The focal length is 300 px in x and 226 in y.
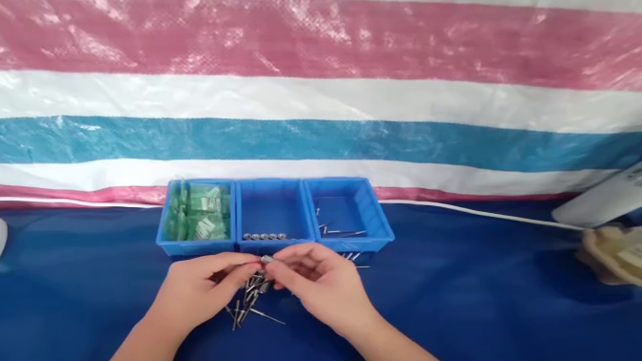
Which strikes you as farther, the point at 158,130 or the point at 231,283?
the point at 158,130

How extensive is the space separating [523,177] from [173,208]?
48.9cm

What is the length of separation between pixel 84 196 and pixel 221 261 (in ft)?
0.94

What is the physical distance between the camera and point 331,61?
35.4cm

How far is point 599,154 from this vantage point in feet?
1.67

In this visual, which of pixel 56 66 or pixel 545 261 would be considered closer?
pixel 56 66

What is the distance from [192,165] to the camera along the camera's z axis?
1.348 ft

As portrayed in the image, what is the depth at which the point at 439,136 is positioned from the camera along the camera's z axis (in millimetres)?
454

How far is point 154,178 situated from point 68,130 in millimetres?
122

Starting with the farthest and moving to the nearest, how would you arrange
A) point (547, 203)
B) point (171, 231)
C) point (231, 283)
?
point (547, 203) > point (171, 231) > point (231, 283)

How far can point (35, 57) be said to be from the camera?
0.27 m

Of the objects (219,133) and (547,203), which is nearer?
(219,133)

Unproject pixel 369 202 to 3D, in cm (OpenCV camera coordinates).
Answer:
(6.7, 4.3, 45.8)

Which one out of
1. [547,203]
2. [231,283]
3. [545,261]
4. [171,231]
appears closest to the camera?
[231,283]

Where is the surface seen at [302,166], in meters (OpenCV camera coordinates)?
(-0.028, -0.025, 0.456)

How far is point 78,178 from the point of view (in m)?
0.37

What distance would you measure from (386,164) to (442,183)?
0.11m

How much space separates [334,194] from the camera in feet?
1.64

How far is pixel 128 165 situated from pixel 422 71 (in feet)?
1.20

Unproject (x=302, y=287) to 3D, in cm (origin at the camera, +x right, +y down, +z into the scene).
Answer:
(-1.4, 13.2, 26.8)

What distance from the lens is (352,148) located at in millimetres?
449

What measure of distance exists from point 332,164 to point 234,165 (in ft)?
0.45

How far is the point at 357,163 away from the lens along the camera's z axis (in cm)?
47.6
